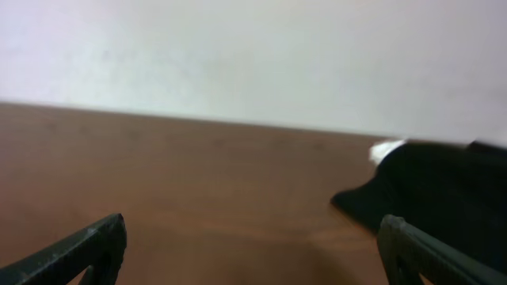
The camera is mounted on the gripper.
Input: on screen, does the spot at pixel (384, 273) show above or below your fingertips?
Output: below
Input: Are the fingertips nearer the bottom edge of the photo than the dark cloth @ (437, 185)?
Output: yes
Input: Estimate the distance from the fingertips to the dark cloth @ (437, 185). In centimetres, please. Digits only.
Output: 43.2
